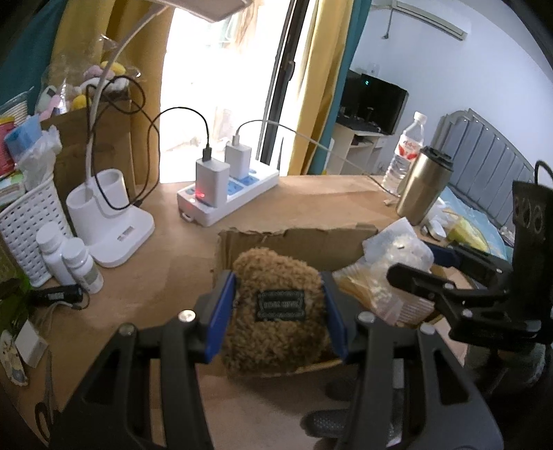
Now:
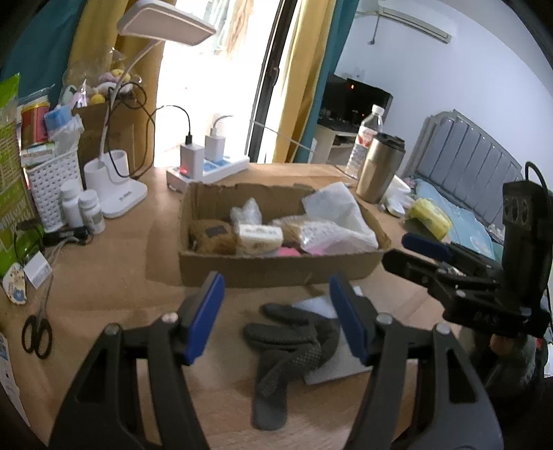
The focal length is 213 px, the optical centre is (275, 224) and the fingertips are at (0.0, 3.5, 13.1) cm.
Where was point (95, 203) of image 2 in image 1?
[85, 259]
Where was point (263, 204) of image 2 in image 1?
[317, 250]
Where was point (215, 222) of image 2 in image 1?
[261, 286]
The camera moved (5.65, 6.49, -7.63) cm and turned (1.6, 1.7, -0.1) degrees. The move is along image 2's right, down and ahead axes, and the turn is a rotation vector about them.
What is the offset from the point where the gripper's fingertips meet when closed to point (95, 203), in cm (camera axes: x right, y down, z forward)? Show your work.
In image 1: (85, 259)
Lens distortion: too large to triangulate
Depth by eye ≈ 21.3 cm
Right of the camera ≈ -24.6 cm
Down from the camera ≈ -2.8 cm
Offset = (right, down, depth) - fingertips = (-24.6, -2.8, 21.3) - (0.0, 3.5, 13.1) = (-24.6, -6.3, 8.2) cm
Between the fingers? no
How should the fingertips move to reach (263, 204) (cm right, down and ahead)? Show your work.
In image 1: (317, 250)
Lens distortion: small
Corrected for the turn = (317, 250) rotated by (-1.6, -1.7, 0.1) degrees = (311, 256)
Disparity in y = 256 - 204 = 52 px
Pixels from centre = 256 - 224 = 32 px
Depth = (focal length × move down - pixels from centre × move ahead) / disparity = (213 × 6.49 - 32 × (-7.63)) / 52 = (1382.37 - (-244.16)) / 52 = 1626.53 / 52 = 31.3 cm
Right of the camera = (x - centre x) × depth / focal length = (263 - 275) × 31.3 / 213 = -1.8 cm
Down from the camera = (y - centre y) × depth / focal length = (204 - 224) × 31.3 / 213 = -2.9 cm
Offset = (right, down, depth) - fingertips = (-1.8, -2.9, 31.3) - (0.0, 3.5, 13.1) = (-1.8, -6.4, 18.2) cm
Between the fingers? no
